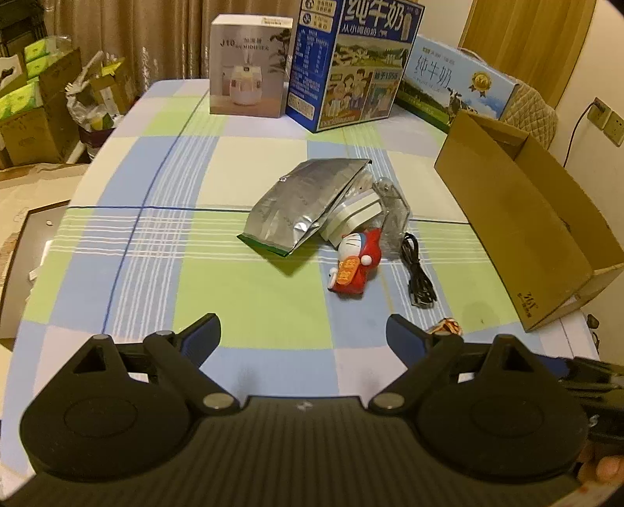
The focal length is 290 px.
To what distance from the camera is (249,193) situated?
0.374m

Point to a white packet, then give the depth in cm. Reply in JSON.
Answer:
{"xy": [353, 215], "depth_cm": 29.8}

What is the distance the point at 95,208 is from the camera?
0.316m

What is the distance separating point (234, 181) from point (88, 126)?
89.0 centimetres

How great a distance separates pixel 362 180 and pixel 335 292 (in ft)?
0.465

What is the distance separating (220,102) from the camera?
1.565ft

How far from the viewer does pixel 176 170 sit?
0.384m

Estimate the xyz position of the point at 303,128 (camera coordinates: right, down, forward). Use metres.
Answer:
(-0.001, -0.218, 0.502)

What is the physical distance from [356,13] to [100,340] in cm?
49.2

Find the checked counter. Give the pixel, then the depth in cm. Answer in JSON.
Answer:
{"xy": [129, 273], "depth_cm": 27.2}

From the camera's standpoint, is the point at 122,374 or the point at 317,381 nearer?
the point at 122,374

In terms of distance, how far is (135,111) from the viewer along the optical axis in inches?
18.85

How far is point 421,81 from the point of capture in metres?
0.582

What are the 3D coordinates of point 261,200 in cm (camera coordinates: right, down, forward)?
(-4.9, -5.5, 33.5)

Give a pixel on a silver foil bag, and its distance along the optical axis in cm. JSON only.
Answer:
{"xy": [304, 206], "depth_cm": 30.8}

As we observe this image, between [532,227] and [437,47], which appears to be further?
[437,47]

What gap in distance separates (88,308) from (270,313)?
194 millimetres

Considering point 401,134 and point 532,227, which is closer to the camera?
point 532,227

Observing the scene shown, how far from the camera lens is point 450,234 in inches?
15.23

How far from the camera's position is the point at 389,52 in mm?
439
